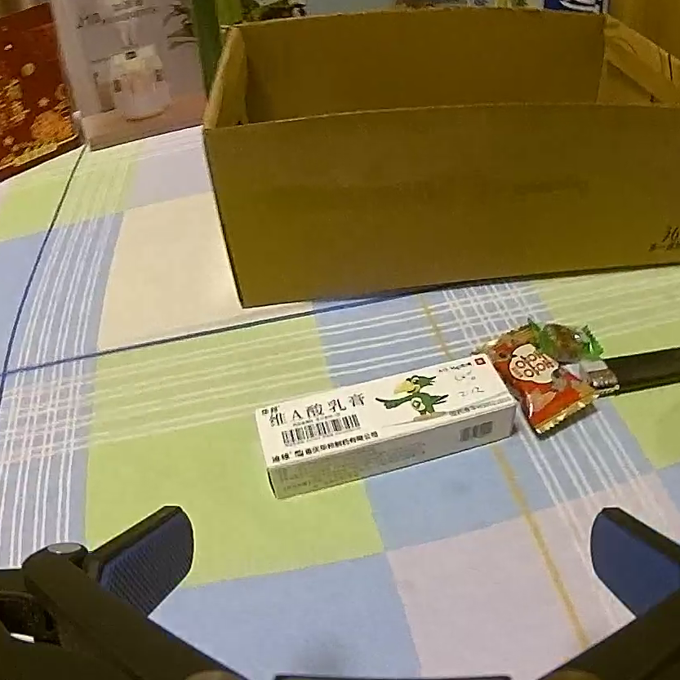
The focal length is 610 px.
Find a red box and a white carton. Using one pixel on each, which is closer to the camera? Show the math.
Red box: pixel (22, 92), depth ≈ 48.6 cm
White carton: pixel (389, 435), depth ≈ 28.8 cm
Depths: 28.8 < 48.6
Closer to the camera: white carton
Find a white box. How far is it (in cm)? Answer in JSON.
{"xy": [124, 60], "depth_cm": 50.2}
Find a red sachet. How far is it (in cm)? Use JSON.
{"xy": [544, 382], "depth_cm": 32.3}
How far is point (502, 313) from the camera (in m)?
0.388
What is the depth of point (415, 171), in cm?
33.0
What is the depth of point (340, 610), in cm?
25.2
